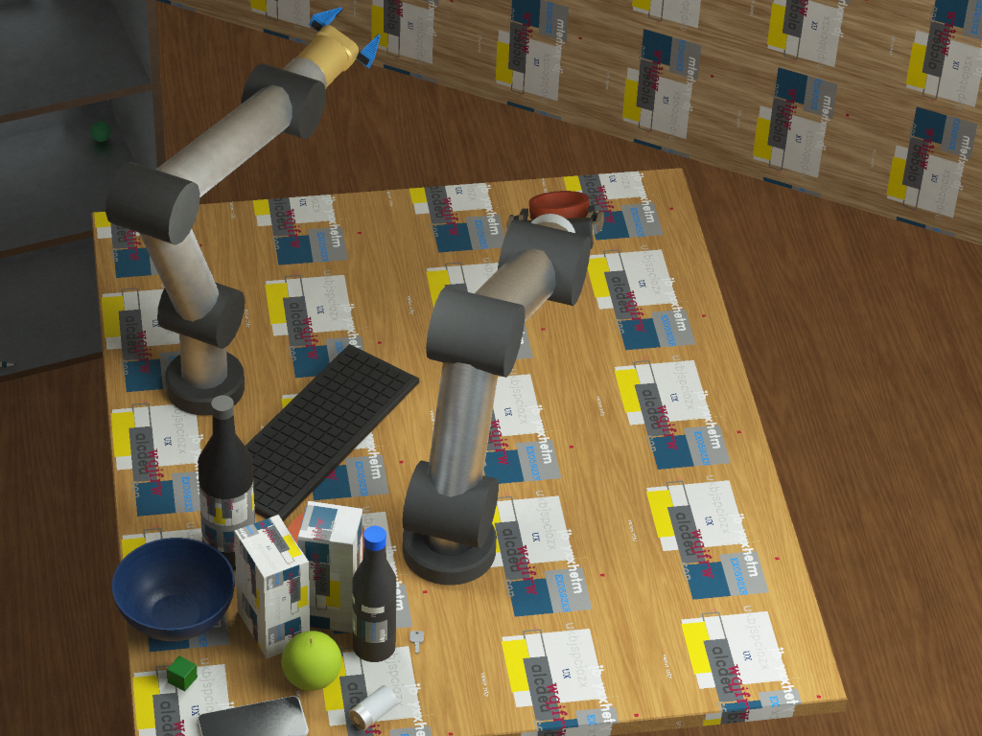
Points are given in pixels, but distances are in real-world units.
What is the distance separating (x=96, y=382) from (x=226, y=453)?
1.686 meters

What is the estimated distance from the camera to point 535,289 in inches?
155.66

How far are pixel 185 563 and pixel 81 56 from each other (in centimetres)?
150.5

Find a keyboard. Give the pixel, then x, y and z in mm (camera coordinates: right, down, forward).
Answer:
[322, 427], at (-250, 89, 4210)

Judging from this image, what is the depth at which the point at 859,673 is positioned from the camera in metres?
5.056

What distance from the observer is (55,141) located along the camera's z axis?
551.0cm

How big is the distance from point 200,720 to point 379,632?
0.884 feet

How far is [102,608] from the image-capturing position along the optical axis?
16.749 ft

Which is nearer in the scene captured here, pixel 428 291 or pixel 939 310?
pixel 428 291

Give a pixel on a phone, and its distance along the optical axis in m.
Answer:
(256, 720), 3.825 m

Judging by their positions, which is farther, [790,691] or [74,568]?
[74,568]

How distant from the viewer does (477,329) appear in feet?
12.573

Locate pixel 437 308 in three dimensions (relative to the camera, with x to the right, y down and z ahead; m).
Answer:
(-0.072, -0.081, 3.848)

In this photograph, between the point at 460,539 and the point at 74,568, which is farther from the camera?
the point at 74,568

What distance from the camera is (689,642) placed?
395.9 cm

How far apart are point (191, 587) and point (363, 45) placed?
2.459 meters

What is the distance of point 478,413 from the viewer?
3897 millimetres

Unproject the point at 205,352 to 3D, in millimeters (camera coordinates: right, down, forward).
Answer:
(-421, -23, 4182)

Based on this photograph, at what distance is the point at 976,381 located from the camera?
5.598m
